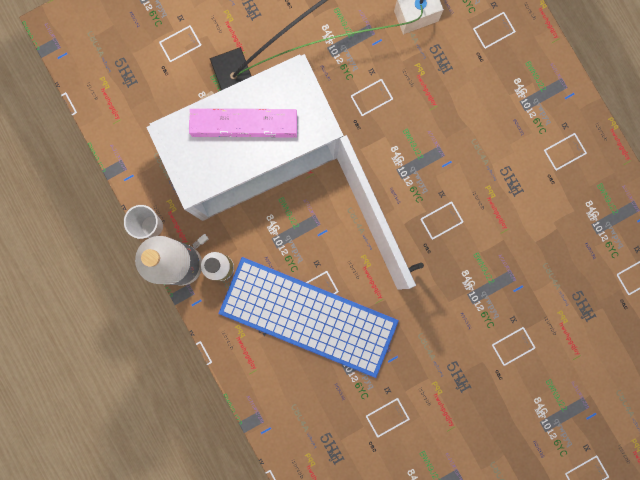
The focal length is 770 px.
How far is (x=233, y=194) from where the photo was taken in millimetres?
1640

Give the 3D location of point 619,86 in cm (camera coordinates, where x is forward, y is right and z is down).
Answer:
(230.4, 89.4, -45.8)

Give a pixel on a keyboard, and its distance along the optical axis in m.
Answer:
[308, 317], 1.623 m

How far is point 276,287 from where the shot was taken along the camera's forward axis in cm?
162.5

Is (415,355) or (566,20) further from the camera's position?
(566,20)

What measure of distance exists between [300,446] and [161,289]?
2.698 feet

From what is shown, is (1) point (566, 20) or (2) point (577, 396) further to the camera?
(1) point (566, 20)

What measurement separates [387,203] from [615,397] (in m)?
0.630

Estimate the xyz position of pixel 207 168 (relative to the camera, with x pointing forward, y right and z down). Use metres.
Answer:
(1.436, -0.209, -0.133)

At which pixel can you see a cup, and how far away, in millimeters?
(142, 222), 1645 millimeters

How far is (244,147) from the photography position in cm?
143.8

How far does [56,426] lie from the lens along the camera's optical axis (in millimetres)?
2233

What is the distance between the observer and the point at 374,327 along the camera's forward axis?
161.9 centimetres

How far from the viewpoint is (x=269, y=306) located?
1622mm

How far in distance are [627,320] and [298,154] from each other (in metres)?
0.792

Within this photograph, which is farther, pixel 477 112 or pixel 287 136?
pixel 477 112

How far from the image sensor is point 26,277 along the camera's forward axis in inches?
89.13

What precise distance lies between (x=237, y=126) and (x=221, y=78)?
26.6 cm

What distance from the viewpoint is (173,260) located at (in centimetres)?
138.9
